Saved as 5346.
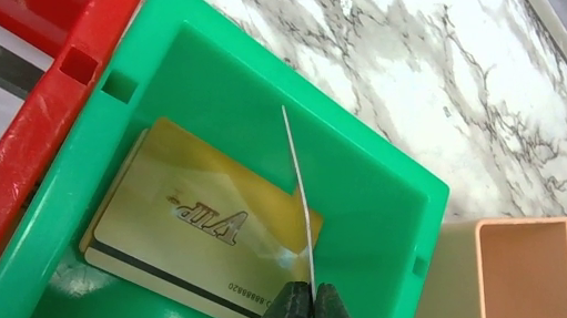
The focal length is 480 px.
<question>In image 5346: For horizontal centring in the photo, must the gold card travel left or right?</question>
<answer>right</answer>
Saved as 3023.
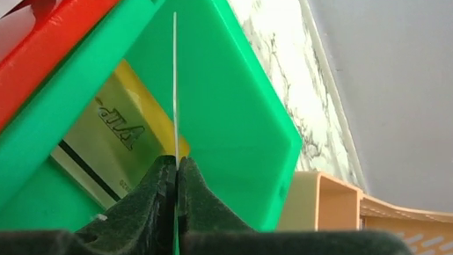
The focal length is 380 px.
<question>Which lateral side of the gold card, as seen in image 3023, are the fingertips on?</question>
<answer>right</answer>
